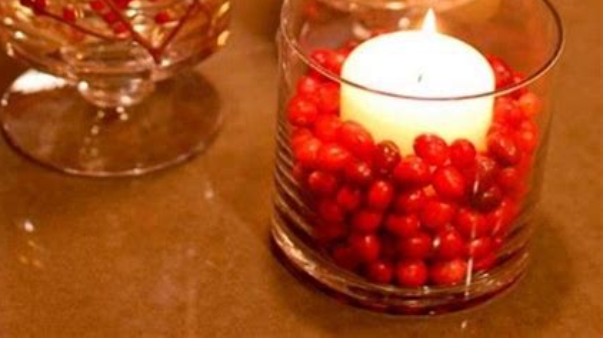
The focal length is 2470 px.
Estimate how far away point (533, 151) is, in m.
0.78
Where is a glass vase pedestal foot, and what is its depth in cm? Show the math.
Position in the image: (110, 130)
Opposite edges: (2, 124), (219, 124)
Span in the image = 219 − 2 = 217 px
True span ≈ 7.7 cm
Distance = focal length × true span / span in the image = 2470 × 7.7 / 217 = 87.6 cm
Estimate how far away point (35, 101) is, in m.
0.89
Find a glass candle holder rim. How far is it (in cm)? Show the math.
Position in the image: (420, 99)
Opposite edges: (280, 24), (560, 50)
Span in the image = √((560 − 280)² + (50 − 24)²) = 281 px
True span ≈ 8.8 cm
Distance = focal length × true span / span in the image = 2470 × 8.8 / 281 = 77.4 cm
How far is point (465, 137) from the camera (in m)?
0.77
